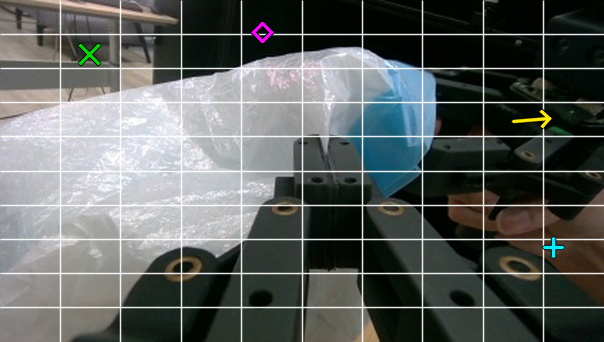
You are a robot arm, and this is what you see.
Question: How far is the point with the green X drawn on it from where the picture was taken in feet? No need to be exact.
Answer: ~9 ft

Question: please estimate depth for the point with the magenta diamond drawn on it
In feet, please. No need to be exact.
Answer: ~5 ft

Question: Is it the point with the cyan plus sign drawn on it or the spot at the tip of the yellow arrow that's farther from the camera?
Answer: The point with the cyan plus sign drawn on it

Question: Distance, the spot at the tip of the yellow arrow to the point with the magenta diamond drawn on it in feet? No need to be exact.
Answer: ~5 ft

